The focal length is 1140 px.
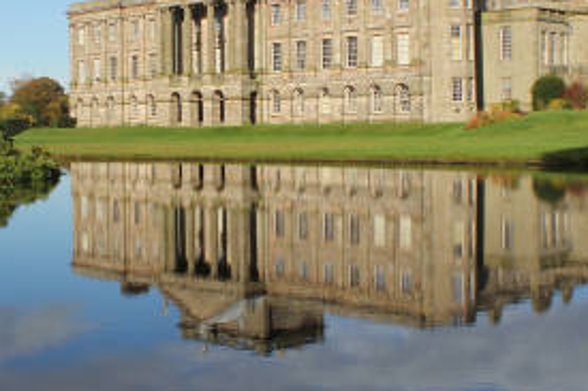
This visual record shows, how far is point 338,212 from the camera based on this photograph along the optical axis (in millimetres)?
22508

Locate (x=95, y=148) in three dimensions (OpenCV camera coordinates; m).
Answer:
(-10.66, -2.52, 60.55)

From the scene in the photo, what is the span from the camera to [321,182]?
32502 millimetres

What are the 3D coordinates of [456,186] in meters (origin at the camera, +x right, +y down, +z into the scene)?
(4.19, -0.23, 29.53)

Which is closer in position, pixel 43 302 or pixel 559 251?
pixel 43 302

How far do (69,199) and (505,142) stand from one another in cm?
2421

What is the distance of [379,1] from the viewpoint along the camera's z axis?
75.5 metres

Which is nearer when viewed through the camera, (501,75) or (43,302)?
(43,302)

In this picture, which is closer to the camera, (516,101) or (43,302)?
(43,302)

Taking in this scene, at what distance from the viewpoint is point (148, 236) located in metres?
18.8

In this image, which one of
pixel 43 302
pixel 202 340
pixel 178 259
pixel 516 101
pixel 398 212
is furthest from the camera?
pixel 516 101

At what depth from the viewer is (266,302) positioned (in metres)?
12.1

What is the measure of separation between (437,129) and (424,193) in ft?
125

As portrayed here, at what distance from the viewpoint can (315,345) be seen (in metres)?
10.0

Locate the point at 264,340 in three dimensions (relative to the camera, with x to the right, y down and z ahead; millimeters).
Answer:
(-269, 1293, 10210)

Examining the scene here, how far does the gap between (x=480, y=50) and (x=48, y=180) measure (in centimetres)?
4320

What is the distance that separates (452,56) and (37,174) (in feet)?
135

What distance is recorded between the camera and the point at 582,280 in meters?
13.3

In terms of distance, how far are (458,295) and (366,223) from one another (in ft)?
26.2

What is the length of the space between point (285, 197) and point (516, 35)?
47.1 metres

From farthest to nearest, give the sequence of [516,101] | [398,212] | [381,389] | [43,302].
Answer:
[516,101] → [398,212] → [43,302] → [381,389]

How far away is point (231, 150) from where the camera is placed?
52.7 metres

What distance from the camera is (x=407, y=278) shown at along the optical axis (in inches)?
536
